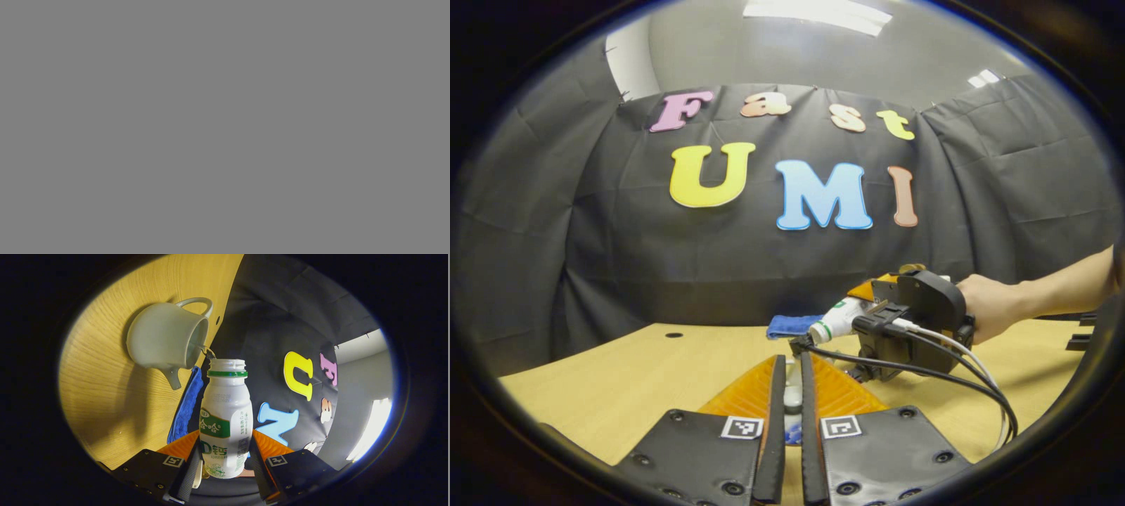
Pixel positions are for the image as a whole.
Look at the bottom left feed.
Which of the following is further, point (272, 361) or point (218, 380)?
point (272, 361)

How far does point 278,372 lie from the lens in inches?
23.99

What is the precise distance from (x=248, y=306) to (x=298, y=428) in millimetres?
974

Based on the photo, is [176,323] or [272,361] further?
[272,361]

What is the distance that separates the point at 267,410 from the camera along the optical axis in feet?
1.754

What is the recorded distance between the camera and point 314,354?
671 millimetres

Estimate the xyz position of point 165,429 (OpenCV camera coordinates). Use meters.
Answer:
(-0.179, 0.166, 0.278)

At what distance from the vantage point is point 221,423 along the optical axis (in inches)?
3.32

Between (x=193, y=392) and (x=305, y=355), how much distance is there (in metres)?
0.847

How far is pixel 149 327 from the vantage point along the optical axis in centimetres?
6.2

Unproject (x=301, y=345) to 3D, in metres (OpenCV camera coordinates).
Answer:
(0.588, -0.319, 0.653)

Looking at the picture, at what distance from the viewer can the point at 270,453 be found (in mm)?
75

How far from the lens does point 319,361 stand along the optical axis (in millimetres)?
687

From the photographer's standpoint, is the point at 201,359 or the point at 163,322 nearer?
the point at 163,322

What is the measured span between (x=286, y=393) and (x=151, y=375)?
25.64 inches

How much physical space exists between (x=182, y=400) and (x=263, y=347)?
593 millimetres

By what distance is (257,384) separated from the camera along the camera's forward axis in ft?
1.876
